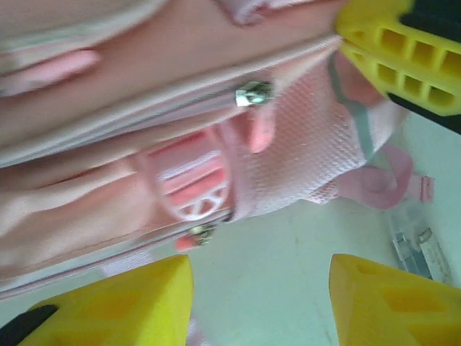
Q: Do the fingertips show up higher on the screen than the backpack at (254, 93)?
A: no
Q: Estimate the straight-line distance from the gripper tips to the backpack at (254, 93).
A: about 6.7 centimetres
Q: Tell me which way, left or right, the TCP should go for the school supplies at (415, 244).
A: right
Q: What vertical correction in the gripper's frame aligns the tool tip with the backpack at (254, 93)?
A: up 3.8 centimetres
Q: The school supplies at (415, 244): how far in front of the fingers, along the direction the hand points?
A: about 14.5 centimetres
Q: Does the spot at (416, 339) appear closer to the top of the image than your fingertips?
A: no
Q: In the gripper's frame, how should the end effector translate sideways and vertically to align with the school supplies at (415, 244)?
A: right 13.8 centimetres and down 12.4 centimetres
